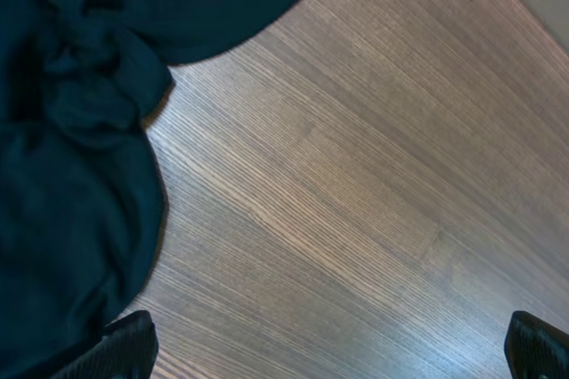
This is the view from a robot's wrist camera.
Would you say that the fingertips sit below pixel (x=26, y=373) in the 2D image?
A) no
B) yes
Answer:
A) no
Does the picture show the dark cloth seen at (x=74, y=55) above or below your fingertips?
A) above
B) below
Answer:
A) above
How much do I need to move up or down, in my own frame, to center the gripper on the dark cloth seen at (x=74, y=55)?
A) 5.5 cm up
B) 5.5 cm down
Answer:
A) 5.5 cm up
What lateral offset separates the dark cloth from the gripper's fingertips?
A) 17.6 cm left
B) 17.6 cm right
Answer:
A) 17.6 cm left
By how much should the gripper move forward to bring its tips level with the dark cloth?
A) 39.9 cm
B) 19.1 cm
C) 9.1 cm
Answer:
B) 19.1 cm
